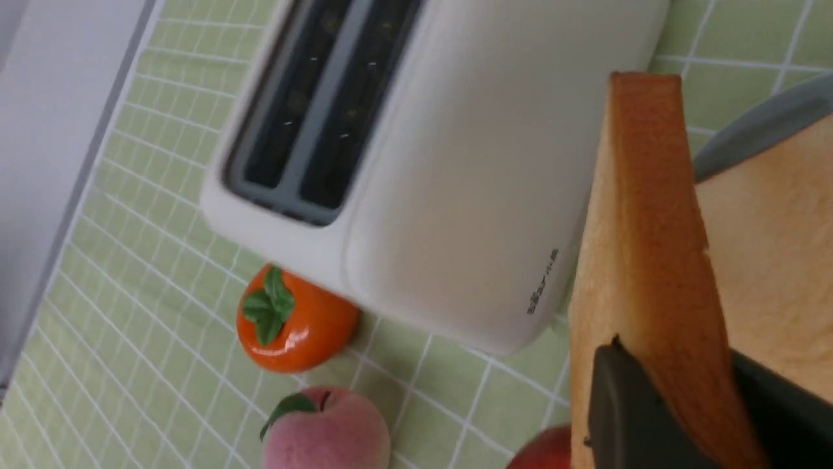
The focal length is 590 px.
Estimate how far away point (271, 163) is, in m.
0.27
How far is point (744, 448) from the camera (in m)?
0.08
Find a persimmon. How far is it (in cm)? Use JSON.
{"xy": [296, 320], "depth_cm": 38.8}
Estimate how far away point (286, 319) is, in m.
0.39
